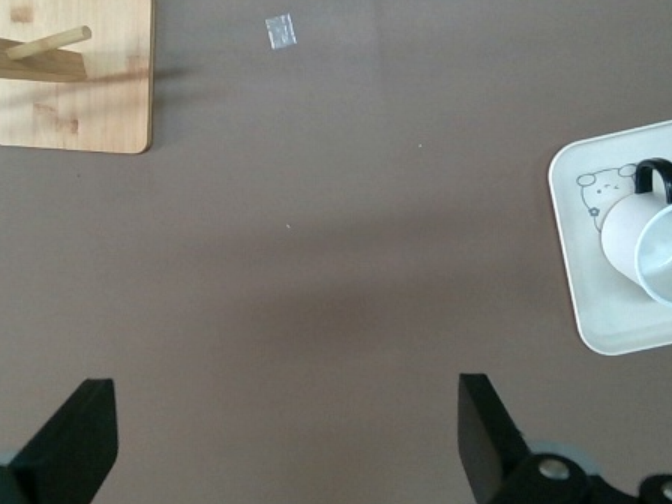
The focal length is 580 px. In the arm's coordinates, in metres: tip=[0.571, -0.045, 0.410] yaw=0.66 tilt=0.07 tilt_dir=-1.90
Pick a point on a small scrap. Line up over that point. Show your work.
Small scrap: pixel (281, 32)
Where the gripper would land: (340, 180)
Error right in the image ≈ -0.056 m
Error up in the image ≈ 0.145 m
Image right, in the arm's axes = (cos(yaw), sin(yaw)) = (cos(0.66), sin(0.66)) = (0.790, 0.613)
Image up, in the arm's axes = (-sin(yaw), cos(yaw)) = (-0.613, 0.790)
Move = error right × image right + error up × image up = -0.056 × (0.790, 0.613) + 0.145 × (-0.613, 0.790) = (-0.133, 0.080) m
Target = tip + move = (0.571, -0.045) + (-0.133, 0.080) = (0.438, 0.035) m
Distance to move = √((-0.133)² + 0.080²) = 0.155 m
Lined up already (within 0.02 m)? 0.155 ≥ 0.02, so no
